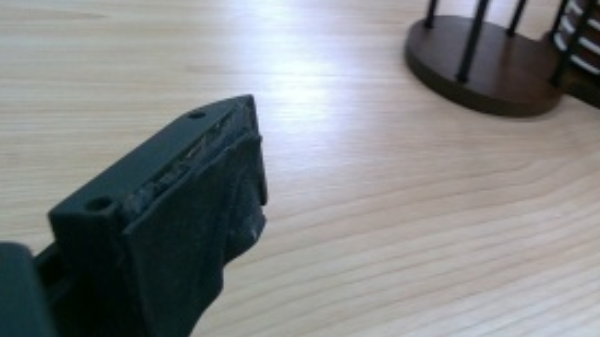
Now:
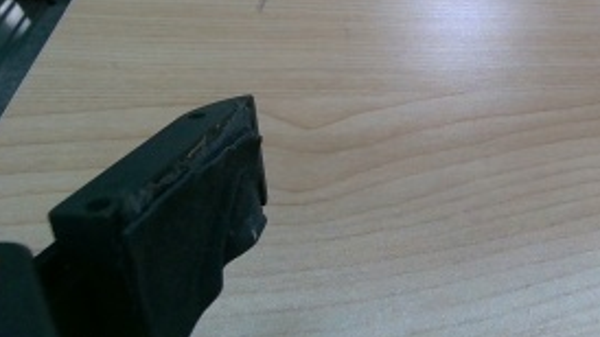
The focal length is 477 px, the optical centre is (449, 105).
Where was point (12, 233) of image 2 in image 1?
out of view
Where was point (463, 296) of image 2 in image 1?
out of view
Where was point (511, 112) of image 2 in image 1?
hidden
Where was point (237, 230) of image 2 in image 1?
on the gripper
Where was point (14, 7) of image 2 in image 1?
out of view
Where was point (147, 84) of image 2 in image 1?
out of view
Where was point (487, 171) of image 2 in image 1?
hidden
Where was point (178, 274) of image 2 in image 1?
on the gripper
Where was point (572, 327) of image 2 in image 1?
out of view
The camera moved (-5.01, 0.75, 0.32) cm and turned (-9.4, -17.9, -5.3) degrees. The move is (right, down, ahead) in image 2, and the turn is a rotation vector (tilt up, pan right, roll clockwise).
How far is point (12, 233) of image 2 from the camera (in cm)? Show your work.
Match in image 1: out of view, so can't triangulate
Estimated depth ≈ 12.2 cm
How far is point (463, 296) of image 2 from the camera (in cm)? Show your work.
Match in image 1: out of view, so can't triangulate
Estimated depth ≈ 12.7 cm
